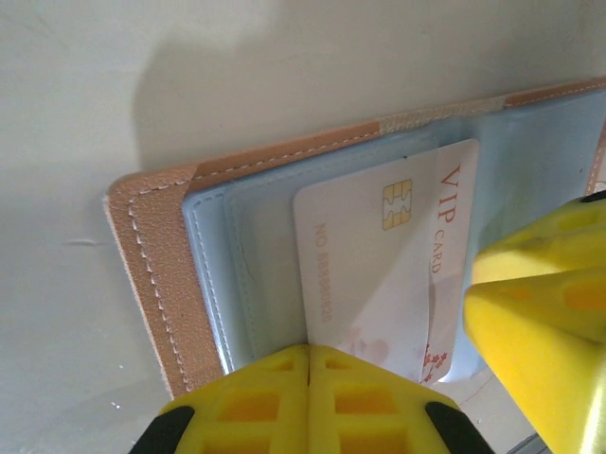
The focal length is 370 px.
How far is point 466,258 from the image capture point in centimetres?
11.7

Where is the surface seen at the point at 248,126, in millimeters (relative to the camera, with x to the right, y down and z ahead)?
(-11, -20, 73)

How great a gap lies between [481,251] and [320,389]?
7.5 centimetres

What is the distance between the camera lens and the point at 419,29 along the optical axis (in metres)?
0.084

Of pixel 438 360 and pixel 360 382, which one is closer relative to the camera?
pixel 360 382

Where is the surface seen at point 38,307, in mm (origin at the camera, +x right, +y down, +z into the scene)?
(-48, 15, 67)

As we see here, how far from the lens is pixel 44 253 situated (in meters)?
0.064

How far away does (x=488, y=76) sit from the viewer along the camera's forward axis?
101mm

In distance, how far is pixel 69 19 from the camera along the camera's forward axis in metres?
0.054

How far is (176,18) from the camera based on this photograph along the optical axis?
0.199 ft

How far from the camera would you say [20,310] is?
66 millimetres

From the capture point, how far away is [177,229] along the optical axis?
0.071m

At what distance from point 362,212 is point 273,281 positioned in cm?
2.7

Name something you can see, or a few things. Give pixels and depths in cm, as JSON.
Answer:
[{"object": "pale credit card", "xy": [379, 265], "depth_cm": 9.8}]

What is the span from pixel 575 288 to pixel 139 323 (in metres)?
0.092

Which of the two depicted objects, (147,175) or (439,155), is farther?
(439,155)

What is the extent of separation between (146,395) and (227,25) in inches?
3.18

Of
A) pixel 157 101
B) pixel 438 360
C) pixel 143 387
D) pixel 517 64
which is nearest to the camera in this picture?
pixel 157 101
